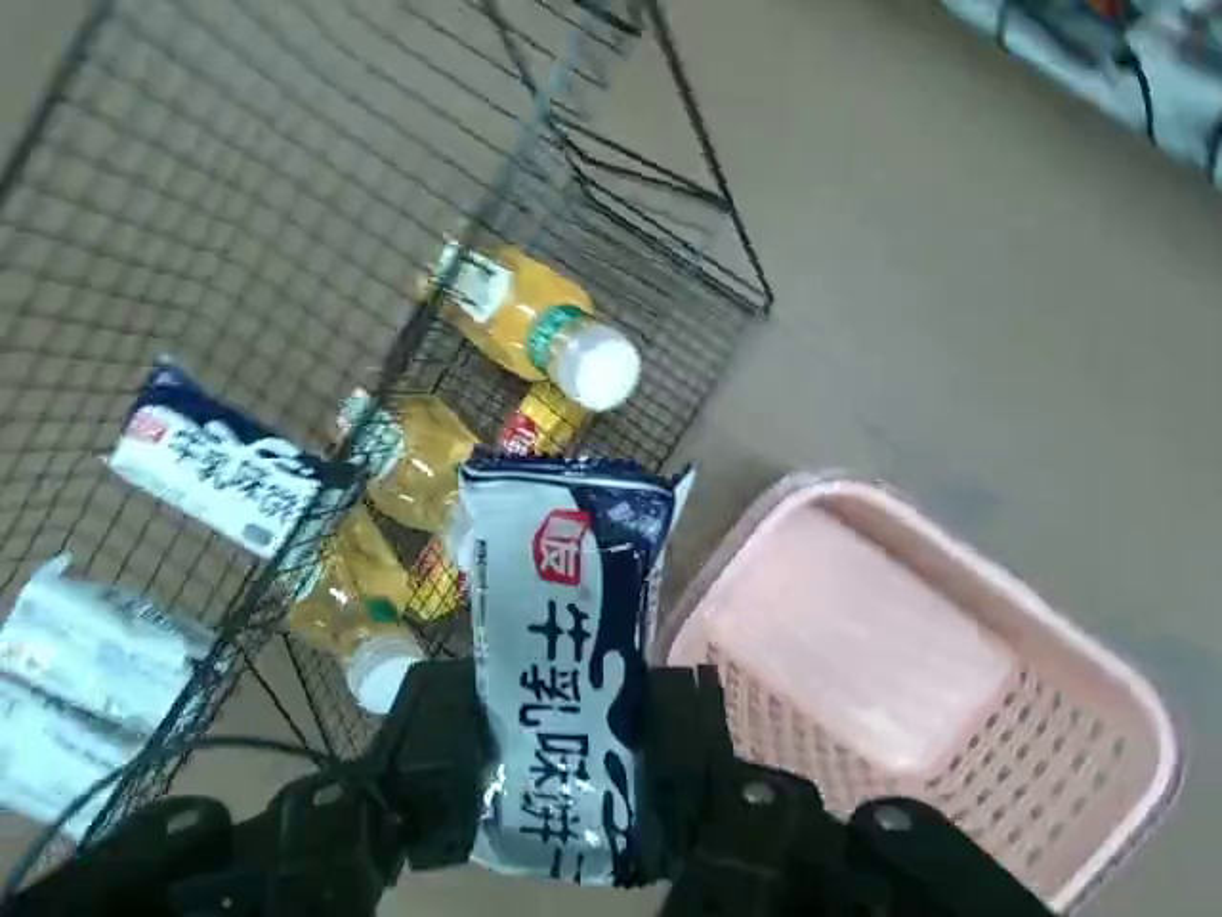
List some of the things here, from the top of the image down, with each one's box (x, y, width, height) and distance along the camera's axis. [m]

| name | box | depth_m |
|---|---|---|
| black wire basket | [0, 0, 771, 755] | 0.640 |
| yellow juice bottle | [433, 241, 207, 170] | 0.381 |
| yellow juice bottle | [338, 390, 139, 141] | 0.403 |
| pink plastic basket | [668, 474, 512, 437] | 0.605 |
| yellow juice bottle | [288, 506, 136, 208] | 0.405 |
| white snack package | [0, 554, 214, 180] | 0.268 |

